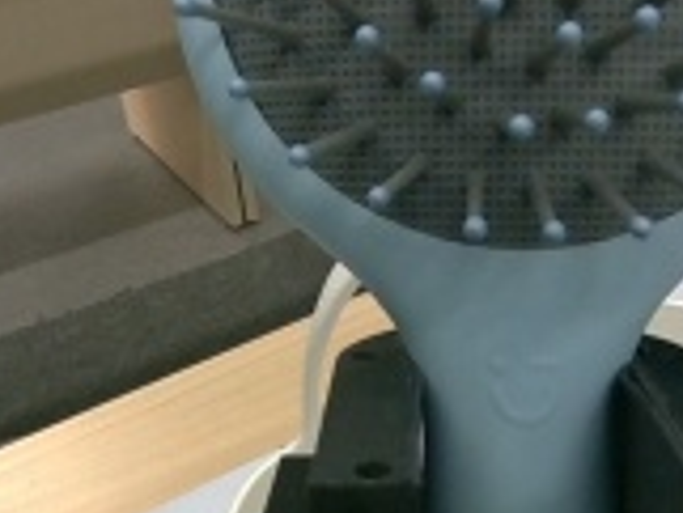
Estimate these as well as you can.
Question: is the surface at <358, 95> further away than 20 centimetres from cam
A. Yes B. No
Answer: B. No

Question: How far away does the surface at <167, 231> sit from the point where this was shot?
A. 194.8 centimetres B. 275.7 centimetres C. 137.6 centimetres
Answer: A. 194.8 centimetres

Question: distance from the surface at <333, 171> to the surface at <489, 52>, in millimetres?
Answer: 18 millimetres

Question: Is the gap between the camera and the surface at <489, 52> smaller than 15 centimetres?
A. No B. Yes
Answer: B. Yes

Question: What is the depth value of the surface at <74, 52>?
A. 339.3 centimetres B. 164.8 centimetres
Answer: B. 164.8 centimetres

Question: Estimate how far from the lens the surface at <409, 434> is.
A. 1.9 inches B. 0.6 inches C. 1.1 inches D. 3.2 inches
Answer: D. 3.2 inches

